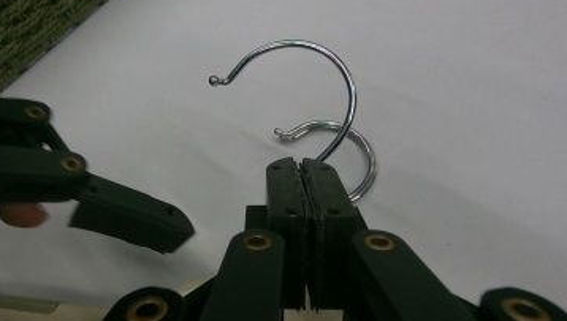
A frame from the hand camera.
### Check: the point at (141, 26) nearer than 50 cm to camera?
Yes.

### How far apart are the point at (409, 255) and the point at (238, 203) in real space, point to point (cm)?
11.3 cm.

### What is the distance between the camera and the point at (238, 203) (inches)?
6.7 in.

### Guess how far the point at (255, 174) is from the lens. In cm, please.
17.6 cm.

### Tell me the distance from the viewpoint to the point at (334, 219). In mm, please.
75 mm.

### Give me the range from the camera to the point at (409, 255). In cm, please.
6.7 cm.

